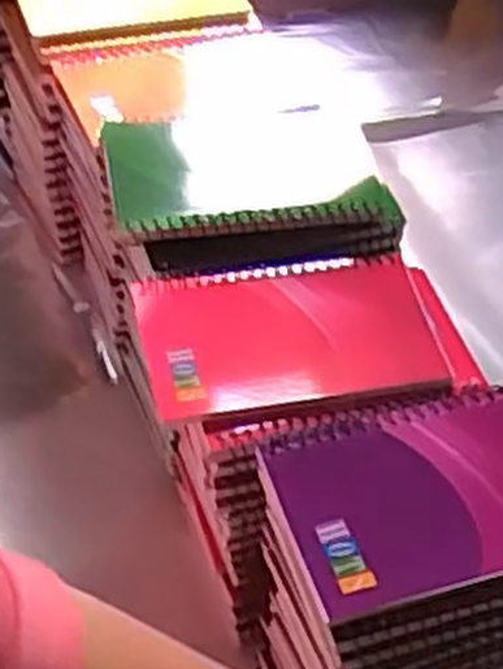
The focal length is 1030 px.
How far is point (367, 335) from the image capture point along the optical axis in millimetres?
477

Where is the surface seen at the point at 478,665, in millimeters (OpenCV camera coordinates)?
(89, 130, 389)

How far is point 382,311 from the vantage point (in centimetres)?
48.5

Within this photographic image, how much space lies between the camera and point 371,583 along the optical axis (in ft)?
1.17

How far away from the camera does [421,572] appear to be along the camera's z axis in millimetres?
359

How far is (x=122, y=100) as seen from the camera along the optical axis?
586mm

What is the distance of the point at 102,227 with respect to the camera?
0.60 meters

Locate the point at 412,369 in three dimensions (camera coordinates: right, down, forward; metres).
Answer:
(0.073, 0.016, 0.463)

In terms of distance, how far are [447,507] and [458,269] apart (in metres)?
0.35

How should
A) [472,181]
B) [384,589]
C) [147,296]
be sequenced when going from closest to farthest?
1. [384,589]
2. [147,296]
3. [472,181]

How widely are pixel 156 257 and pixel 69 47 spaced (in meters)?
0.17

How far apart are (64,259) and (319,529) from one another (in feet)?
1.29

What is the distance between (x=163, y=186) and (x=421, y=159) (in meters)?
0.35

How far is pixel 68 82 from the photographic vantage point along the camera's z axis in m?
0.58

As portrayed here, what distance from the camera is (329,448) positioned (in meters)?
0.40

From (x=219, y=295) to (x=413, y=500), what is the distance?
15.1cm

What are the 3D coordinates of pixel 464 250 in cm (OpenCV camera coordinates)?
(14.9, -5.8, 72.5)

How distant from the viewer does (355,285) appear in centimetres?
49.6

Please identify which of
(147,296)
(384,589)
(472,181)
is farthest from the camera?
(472,181)

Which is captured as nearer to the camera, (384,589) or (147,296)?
(384,589)

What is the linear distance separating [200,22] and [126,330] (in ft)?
0.60
